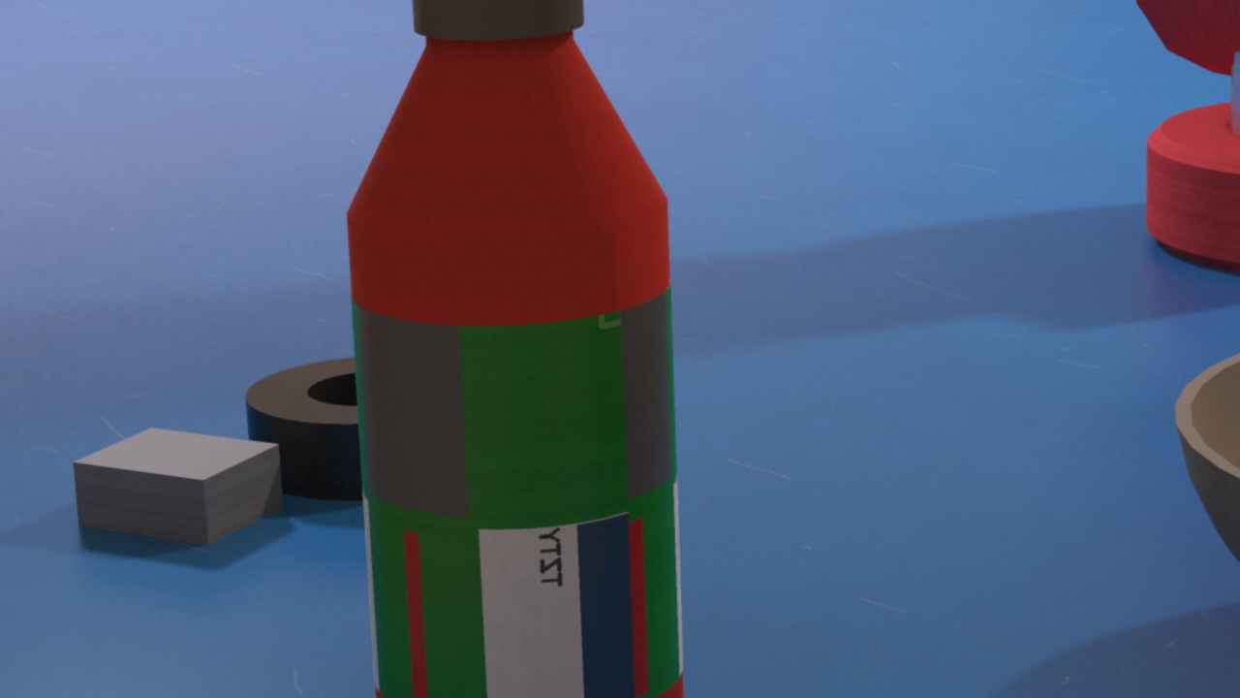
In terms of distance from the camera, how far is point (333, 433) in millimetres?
705

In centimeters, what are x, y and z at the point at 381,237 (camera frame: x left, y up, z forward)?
(4.1, 1.9, 51.5)

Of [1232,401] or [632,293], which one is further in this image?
[1232,401]

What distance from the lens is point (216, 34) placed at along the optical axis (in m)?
1.426

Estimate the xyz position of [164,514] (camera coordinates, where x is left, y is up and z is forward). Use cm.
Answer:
(10.5, -3.8, 68.4)

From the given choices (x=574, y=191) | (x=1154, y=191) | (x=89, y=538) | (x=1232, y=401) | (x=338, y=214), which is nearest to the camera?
(x=574, y=191)

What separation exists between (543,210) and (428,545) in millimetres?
64

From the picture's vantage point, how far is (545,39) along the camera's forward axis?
515 millimetres

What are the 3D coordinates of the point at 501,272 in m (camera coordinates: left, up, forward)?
(0.020, 0.013, 0.507)

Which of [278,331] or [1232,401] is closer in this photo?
[1232,401]

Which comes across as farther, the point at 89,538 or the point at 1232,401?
the point at 89,538

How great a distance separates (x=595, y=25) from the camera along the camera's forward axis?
141.0 cm

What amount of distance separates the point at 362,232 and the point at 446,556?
59 mm

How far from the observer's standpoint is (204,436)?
2.330 ft

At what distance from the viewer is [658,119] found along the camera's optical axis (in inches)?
46.08

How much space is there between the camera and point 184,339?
863 millimetres

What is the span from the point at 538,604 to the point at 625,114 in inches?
26.58

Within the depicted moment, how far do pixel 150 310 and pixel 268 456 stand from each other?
21.1cm

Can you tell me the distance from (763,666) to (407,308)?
4.92 inches

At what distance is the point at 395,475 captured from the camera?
525 millimetres

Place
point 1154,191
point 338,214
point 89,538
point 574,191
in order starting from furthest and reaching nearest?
point 338,214, point 1154,191, point 89,538, point 574,191

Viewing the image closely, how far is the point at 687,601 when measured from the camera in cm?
63.3

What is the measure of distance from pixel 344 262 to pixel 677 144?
207 mm
